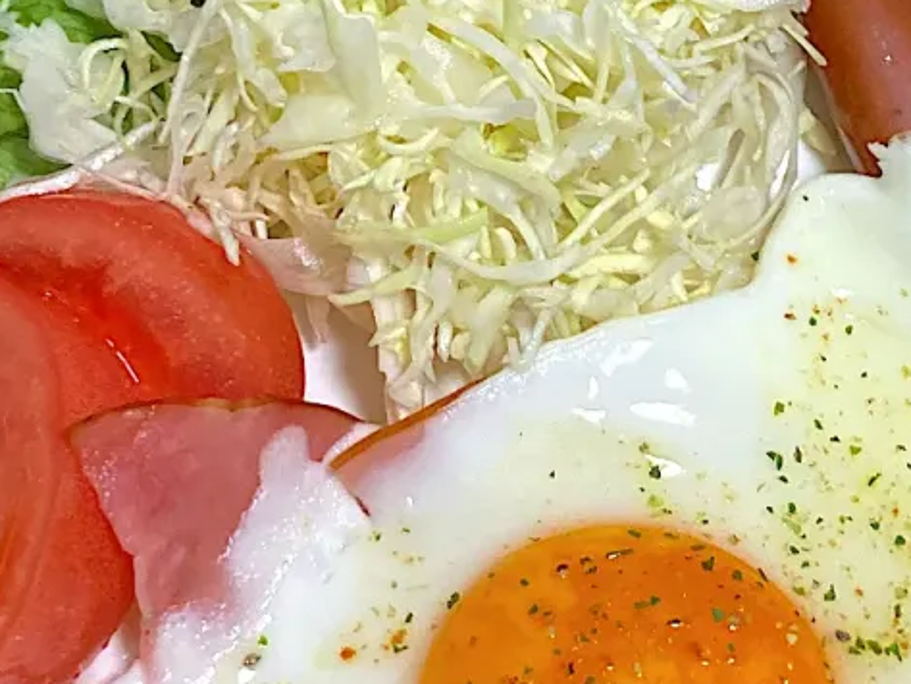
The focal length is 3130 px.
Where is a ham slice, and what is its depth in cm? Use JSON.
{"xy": [187, 482], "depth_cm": 34.6}
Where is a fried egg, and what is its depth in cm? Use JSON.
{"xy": [669, 615], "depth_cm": 34.7}
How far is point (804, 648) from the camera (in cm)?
34.8
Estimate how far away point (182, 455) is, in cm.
34.6
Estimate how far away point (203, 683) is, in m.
0.345
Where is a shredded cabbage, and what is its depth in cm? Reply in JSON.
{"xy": [449, 2], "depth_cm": 38.6}
